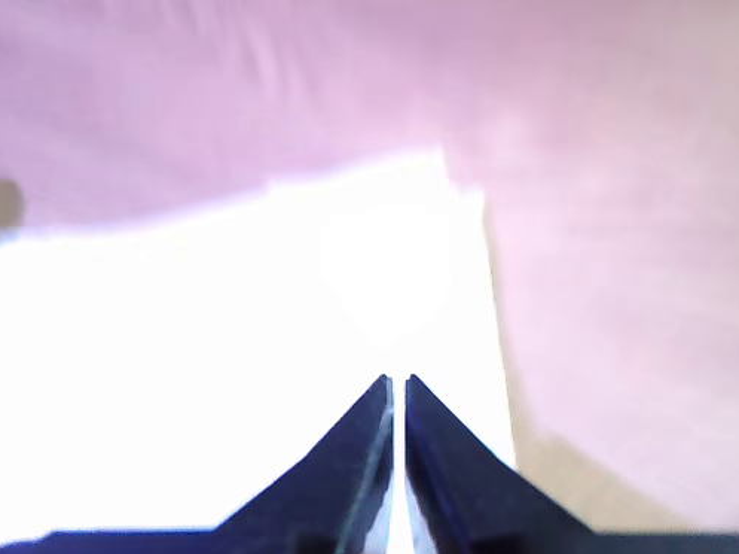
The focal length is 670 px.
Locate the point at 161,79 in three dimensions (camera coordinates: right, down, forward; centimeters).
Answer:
(-10.0, -9.4, 32.3)

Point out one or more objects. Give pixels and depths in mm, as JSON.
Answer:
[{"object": "towel", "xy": [185, 386], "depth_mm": 232}]

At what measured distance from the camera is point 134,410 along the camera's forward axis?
0.760 feet

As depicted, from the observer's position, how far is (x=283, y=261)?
9.86 inches

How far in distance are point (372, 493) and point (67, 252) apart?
22.2cm

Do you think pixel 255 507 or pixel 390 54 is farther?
pixel 390 54

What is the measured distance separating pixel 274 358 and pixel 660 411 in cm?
12.2

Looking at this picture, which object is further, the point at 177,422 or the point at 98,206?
the point at 98,206

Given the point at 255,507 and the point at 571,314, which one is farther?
the point at 571,314

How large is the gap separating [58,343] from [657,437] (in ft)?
0.678

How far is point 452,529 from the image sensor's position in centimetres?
8.2

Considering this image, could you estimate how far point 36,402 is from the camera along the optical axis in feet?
0.795

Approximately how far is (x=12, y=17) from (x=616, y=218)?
346 mm

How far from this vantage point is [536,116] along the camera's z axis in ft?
0.855

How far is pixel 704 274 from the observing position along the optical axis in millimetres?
210

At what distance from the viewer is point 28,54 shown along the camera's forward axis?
1.171 ft

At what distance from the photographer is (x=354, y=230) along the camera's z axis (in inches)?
9.87

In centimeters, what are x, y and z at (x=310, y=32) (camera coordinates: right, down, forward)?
(-2.8, -11.7, 31.9)
